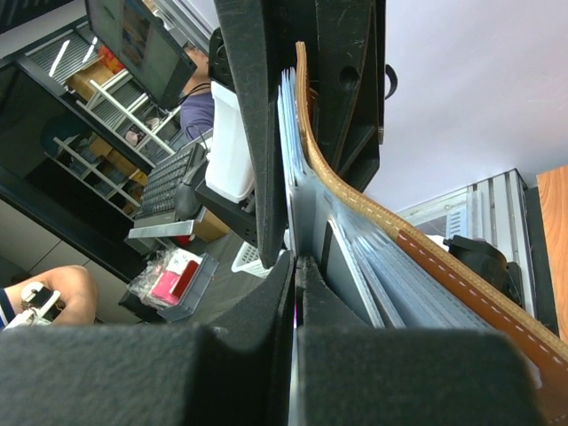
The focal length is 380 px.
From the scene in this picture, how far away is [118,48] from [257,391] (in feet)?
2.579

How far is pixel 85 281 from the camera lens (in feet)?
3.307

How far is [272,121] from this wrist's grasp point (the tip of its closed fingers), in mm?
60

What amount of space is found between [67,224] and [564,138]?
4366mm

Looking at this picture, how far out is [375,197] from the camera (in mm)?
802

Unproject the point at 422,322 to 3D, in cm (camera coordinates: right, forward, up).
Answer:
(3.3, 8.7, -2.6)

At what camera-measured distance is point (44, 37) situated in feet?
13.737

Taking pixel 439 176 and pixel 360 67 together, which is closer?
pixel 360 67

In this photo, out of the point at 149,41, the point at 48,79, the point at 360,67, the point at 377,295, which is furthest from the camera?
the point at 48,79

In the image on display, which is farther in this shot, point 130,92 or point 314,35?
point 130,92

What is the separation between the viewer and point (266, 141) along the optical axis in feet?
0.540

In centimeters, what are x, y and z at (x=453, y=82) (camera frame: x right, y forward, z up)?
(26.7, 57.8, 20.5)

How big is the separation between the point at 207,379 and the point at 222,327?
4.0 cm

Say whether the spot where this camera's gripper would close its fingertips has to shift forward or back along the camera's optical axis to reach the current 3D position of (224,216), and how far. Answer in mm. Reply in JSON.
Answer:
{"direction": "forward", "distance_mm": 332}

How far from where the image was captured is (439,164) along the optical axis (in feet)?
2.268

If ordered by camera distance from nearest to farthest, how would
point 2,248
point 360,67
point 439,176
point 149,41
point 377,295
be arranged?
point 377,295 < point 360,67 < point 149,41 < point 439,176 < point 2,248

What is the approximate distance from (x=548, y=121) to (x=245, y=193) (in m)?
0.487

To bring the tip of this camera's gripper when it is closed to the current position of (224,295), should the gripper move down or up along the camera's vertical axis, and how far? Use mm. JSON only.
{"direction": "down", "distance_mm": 675}

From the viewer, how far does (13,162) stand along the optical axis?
406.1cm

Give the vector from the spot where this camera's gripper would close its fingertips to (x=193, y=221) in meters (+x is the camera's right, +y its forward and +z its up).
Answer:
(-0.134, 0.412, 0.007)

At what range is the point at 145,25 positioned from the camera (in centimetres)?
53.9

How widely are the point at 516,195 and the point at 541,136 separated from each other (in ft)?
0.339

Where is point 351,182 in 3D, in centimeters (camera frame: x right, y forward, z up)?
(3.6, 20.0, 1.6)

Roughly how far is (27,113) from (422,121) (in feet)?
15.536

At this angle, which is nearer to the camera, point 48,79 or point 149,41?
point 149,41

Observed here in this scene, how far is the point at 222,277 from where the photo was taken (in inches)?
140.48

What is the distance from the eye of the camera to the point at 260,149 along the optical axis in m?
0.166
